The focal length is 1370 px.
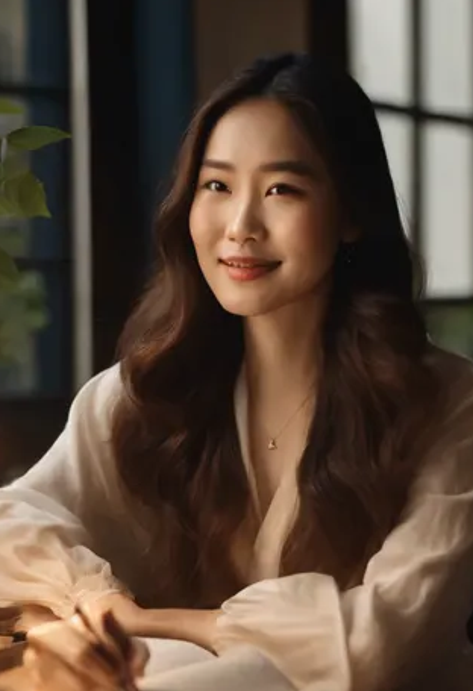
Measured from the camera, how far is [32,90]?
9.28ft

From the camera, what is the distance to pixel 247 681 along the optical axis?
1.19 metres

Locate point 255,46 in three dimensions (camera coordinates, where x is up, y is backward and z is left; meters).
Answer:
(0.62, -2.86, -0.04)

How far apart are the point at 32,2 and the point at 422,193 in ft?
4.29

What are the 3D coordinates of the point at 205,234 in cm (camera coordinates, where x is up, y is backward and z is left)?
(13, -163, 4)

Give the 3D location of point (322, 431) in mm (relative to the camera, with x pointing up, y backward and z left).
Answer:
(-105, -1674, -105)

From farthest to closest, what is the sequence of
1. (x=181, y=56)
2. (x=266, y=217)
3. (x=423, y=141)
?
(x=423, y=141) → (x=181, y=56) → (x=266, y=217)

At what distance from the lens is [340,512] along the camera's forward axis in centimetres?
160

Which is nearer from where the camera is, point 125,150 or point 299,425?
point 299,425

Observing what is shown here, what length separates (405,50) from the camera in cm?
361

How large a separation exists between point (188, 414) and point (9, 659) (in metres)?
0.46

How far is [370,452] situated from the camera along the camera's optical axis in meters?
1.62

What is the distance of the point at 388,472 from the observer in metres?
1.59

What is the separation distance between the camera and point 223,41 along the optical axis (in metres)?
2.81

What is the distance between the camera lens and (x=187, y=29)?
9.05 ft

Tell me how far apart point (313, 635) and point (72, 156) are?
5.42 feet

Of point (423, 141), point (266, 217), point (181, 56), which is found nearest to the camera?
point (266, 217)

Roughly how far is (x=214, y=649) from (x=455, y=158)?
2.61m

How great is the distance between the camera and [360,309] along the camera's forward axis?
1.69m

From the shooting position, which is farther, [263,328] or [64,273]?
[64,273]

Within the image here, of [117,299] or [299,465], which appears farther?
[117,299]

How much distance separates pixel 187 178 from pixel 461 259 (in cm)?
230

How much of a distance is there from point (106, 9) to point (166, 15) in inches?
4.8
